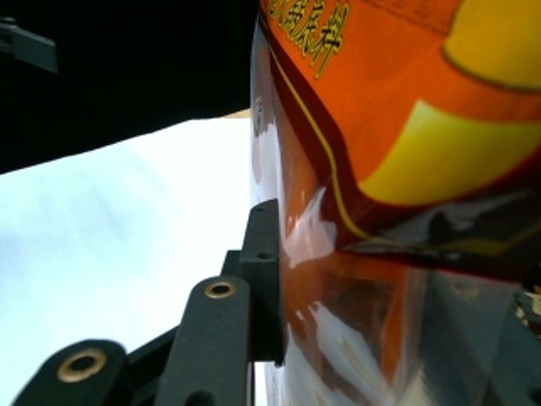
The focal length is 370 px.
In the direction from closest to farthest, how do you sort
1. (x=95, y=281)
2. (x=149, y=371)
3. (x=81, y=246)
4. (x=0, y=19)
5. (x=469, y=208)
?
(x=469, y=208)
(x=149, y=371)
(x=0, y=19)
(x=95, y=281)
(x=81, y=246)

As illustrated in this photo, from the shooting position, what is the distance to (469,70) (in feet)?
0.135

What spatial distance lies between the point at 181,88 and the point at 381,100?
1.412m

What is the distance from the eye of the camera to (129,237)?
446 mm

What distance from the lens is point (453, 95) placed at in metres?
0.043

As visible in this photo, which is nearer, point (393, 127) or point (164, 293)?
point (393, 127)

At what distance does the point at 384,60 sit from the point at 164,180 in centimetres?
50.8

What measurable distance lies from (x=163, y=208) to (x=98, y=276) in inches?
4.71

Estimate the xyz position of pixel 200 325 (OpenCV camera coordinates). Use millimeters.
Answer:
(-12, 22, 66)

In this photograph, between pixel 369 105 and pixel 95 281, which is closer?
pixel 369 105

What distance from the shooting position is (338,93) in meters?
0.071

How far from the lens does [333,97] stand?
2.85 inches

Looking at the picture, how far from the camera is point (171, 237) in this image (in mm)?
445

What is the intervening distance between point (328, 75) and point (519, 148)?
1.75 inches

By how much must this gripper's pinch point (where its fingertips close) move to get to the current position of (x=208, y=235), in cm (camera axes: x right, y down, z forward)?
(-8.8, 3.3, 33.5)

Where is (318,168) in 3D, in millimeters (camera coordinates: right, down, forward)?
(10, -7, 75)

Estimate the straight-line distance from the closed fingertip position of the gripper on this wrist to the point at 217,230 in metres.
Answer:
0.352

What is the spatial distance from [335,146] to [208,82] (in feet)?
4.730

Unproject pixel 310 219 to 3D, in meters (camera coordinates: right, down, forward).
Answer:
(0.008, 0.003, 0.075)

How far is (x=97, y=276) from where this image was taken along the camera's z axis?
0.402 meters

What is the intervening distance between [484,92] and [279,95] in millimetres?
67

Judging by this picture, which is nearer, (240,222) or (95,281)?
(95,281)

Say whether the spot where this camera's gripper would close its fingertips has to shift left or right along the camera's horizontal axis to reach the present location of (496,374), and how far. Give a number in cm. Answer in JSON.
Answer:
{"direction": "right", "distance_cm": 2.0}

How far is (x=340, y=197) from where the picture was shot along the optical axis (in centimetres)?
6.4

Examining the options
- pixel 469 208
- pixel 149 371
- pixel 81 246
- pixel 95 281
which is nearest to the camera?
pixel 469 208

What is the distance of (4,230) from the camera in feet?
1.514

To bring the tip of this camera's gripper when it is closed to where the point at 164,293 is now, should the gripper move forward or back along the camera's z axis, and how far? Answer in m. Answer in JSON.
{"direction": "forward", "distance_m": 0.270}
